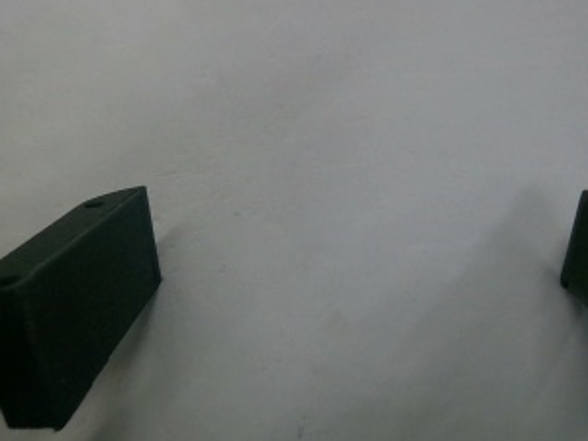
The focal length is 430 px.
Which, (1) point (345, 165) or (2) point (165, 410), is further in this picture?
(1) point (345, 165)

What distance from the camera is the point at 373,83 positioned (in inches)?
4.68

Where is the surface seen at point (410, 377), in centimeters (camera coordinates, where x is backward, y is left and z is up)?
(-8.7, -2.4, -3.3)

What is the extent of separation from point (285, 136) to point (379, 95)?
29 mm

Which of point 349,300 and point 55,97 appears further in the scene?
point 55,97

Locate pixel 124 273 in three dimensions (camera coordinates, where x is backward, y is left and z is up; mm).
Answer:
(-79, 30, -9)

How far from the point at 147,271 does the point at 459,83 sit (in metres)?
0.096

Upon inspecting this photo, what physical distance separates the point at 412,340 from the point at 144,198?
0.205 feet

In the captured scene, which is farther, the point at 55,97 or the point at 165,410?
the point at 55,97

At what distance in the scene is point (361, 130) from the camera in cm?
11.3

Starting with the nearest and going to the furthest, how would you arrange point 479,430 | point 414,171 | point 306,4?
point 479,430, point 414,171, point 306,4

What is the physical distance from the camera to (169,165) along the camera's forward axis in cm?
11.2

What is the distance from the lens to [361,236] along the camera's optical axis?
100mm

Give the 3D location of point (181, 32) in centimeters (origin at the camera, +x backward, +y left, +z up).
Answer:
(-13.0, 3.3, 5.6)

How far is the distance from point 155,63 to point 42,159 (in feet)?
0.131

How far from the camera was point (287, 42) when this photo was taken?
0.126 m

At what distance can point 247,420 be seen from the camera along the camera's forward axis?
8.6 centimetres

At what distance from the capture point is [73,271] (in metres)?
0.067

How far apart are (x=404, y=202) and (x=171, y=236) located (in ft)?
0.186

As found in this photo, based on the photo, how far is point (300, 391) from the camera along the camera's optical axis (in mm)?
88

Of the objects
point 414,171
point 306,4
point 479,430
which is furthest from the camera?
point 306,4

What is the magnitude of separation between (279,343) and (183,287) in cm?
2.5

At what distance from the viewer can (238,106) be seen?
11.8 centimetres
